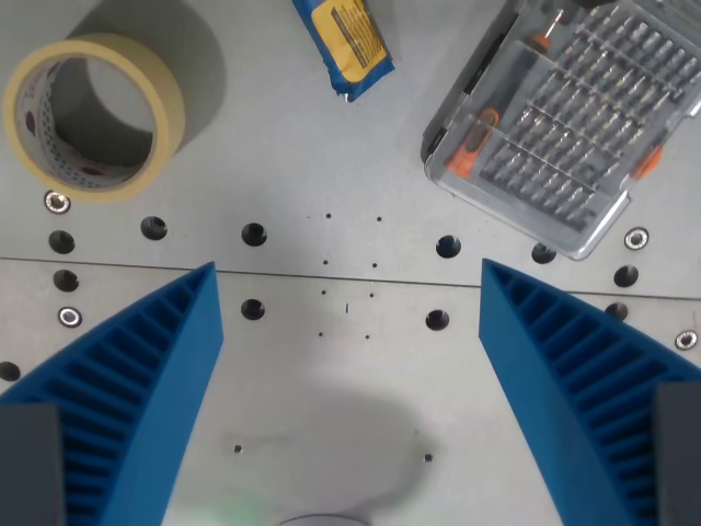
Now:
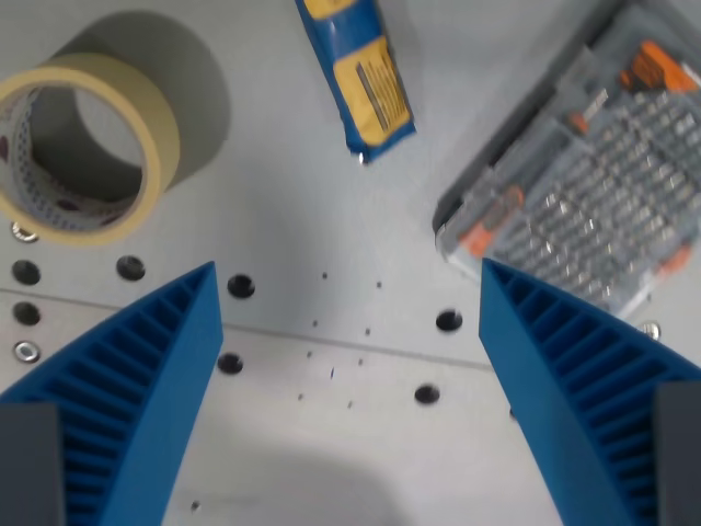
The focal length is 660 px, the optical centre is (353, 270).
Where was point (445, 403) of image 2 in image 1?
[455, 328]
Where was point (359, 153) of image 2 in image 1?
[345, 94]
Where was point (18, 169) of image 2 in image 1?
[45, 142]
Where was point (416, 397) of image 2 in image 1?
[428, 324]
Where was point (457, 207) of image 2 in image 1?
[441, 135]
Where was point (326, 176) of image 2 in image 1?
[319, 121]
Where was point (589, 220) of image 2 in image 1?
[563, 131]
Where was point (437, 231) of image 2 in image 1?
[426, 160]
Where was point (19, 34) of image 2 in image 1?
[33, 23]
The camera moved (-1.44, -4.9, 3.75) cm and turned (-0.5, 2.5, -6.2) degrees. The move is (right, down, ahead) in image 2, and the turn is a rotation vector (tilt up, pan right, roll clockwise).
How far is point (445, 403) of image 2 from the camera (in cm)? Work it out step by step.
In image 1: (455, 328)
Lens distortion: small
With the camera's turn undone = (455, 328) rotated by (0.5, -2.5, 6.2) degrees = (419, 331)
Parallax in y = 331 - 403 = -72 px
Pixels from centre = 331 - 270 = 61 px
Depth = (focal length * move down - pixels from centre * move ahead) / parallax = (660 * (-4.9) - 61 * 3.75) / (-72) = (-3234 - 228.75) / (-72) = -3462.75 / (-72) = 48.1 cm
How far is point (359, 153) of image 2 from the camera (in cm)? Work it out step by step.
In image 1: (345, 94)
Lens distortion: small
With the camera's turn undone = (345, 94) rotated by (0.5, -2.5, 6.2) degrees = (336, 86)
Parallax in y = 86 - 153 = -67 px
Pixels from centre = 86 - 270 = -184 px
Depth = (focal length * move down - pixels from centre * move ahead) / parallax = (660 * (-4.9) - (-184) * 3.75) / (-67) = (-3234 - (-690)) / (-67) = -2544 / (-67) = 38.0 cm
